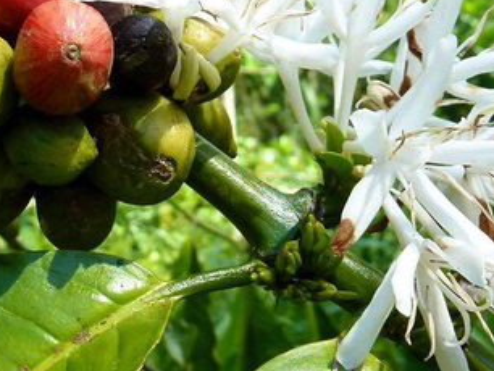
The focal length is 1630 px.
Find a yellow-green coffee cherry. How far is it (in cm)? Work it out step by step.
Pixel: (141, 147)
Edges: (139, 95), (144, 204)
Span in pixels = sqrt((144 - 139)**2 + (204 - 95)**2) = 109 px
Actual span ~ 1.3 cm
Depth = focal length * actual span / span in pixels = 1630 * 1.3 / 109 = 19.4 cm
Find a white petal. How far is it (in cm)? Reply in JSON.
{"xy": [493, 152], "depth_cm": 19.7}
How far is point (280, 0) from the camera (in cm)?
20.9
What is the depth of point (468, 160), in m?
0.198
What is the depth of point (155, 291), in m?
0.194
